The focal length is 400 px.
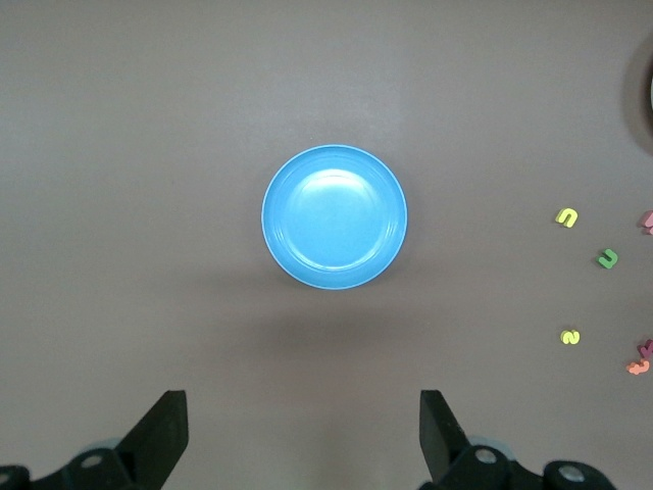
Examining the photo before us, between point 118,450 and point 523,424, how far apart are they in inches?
26.01

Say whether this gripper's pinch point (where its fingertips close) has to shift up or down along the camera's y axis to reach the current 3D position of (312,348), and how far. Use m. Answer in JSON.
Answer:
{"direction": "down", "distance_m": 0.086}

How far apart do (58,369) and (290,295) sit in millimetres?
369

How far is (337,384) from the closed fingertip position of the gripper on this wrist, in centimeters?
46.0

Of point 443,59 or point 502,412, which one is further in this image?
point 502,412

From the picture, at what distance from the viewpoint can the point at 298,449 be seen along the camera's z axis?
619 millimetres

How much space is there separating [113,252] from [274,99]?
0.32 m

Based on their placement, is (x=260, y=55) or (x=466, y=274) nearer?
(x=260, y=55)

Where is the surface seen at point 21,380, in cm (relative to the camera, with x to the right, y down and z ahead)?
(-46.5, 19.8, 59.3)

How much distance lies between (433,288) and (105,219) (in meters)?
0.48

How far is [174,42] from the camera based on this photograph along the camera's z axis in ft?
1.70

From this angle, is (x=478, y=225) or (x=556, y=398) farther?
(x=556, y=398)

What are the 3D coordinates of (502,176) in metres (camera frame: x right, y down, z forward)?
(0.243, -0.103, 0.554)

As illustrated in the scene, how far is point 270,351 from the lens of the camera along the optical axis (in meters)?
0.59

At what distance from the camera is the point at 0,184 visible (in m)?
0.55

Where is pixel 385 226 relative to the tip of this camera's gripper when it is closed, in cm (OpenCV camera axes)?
(8.8, -9.5, 39.1)

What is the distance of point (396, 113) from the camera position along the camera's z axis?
538 mm

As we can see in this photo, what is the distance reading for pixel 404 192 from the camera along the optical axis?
1.823ft

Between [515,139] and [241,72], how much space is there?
38.6cm

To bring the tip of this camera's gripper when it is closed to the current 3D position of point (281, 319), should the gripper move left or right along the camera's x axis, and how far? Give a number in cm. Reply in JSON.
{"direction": "left", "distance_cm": 6.1}

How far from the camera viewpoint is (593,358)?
60.1 cm

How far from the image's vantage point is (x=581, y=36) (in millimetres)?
524

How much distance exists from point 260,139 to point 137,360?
37.6 centimetres

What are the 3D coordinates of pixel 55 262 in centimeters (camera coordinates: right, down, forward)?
(-39.5, 1.9, 56.5)

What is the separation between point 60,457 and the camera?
0.61m
